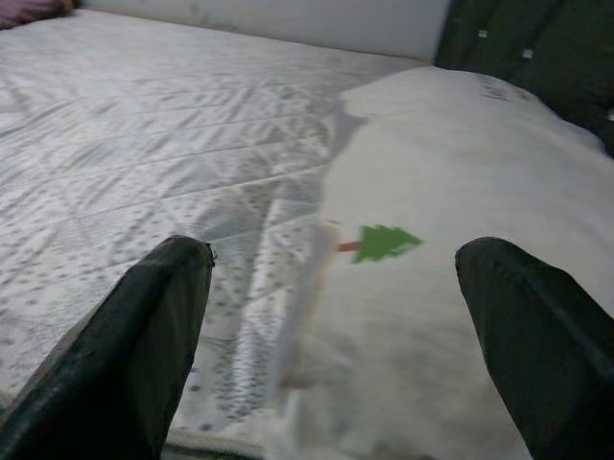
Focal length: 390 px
Q: Say the depth of the spot at pixel (324, 279). Give it in cm.
A: 27
Q: Say the depth of the spot at pixel (486, 125). Give it in cm.
A: 36
Q: Say the depth of the spot at pixel (215, 71). Give it in cm.
A: 97
Q: Say the depth of the spot at pixel (280, 99). Give it in cm.
A: 86
